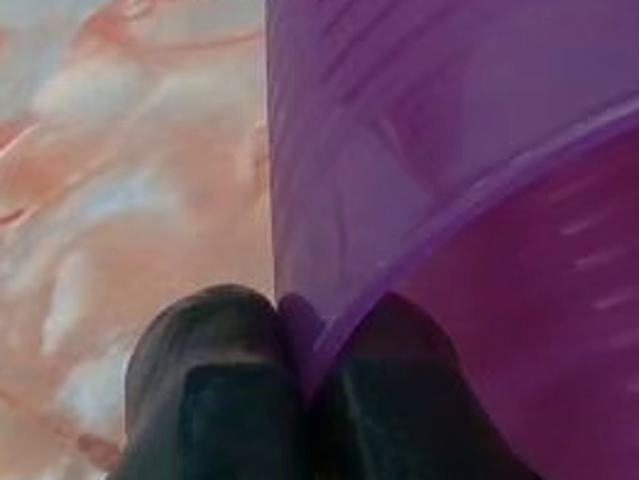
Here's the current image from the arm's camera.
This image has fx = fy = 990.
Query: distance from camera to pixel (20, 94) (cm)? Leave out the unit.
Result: 22.4
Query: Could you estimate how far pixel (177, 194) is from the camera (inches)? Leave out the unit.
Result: 7.3
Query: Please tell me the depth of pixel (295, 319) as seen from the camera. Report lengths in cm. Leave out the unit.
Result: 8.6
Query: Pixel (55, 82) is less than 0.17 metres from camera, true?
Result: No.
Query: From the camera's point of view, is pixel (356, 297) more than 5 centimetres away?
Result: Yes.
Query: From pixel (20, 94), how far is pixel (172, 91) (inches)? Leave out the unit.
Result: 1.8
